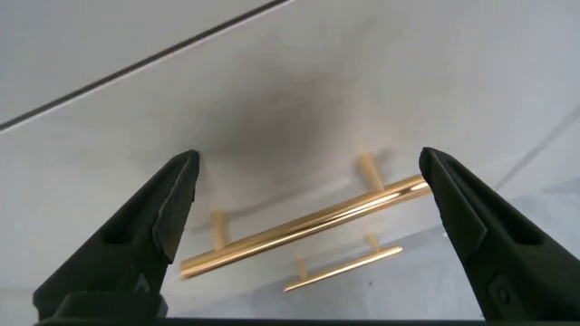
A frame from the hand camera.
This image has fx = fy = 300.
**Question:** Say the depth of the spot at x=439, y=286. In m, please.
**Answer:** 0.508 metres from the camera.

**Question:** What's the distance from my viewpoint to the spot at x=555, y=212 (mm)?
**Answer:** Maybe 508 millimetres.

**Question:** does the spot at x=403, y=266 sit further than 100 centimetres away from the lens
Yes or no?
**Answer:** no

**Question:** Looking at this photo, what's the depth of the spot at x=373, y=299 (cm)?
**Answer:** It's 53.2 centimetres away.

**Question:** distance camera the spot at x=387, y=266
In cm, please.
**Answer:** The spot at x=387, y=266 sits about 55.0 centimetres away.

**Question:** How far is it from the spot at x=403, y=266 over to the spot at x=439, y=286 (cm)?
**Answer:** My estimate is 6.5 centimetres.

